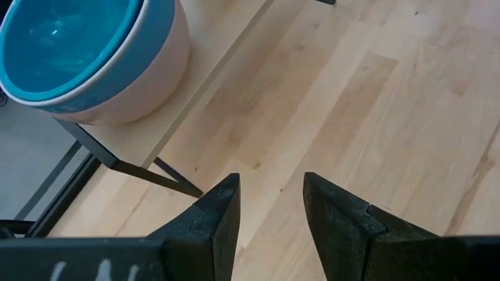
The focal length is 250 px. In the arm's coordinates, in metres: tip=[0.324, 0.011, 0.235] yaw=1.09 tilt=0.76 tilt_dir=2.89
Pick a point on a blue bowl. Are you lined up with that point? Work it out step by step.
Blue bowl: at (63, 35)
Spot straight below the gripper: (301, 226)
Offset right in the image ≈ -0.196 m
Offset up in the image ≈ 0.158 m
Image right, in the arm's axes = (cos(yaw), sin(yaw)) = (cos(1.09), sin(1.09)) = (0.462, 0.887)
Image up, in the arm's axes = (-sin(yaw), cos(yaw)) = (-0.887, 0.462)
Move = offset right × image right + offset up × image up = -0.196 × (0.462, 0.887) + 0.158 × (-0.887, 0.462) = (-0.231, -0.101) m
Goal = tip + move = (0.324, 0.011) + (-0.231, -0.101) = (0.093, -0.090) m
Distance to move = √((-0.231)² + (-0.101)²) = 0.252 m
Lined up (within 0.02 m)? 0.252 ≥ 0.02, so no
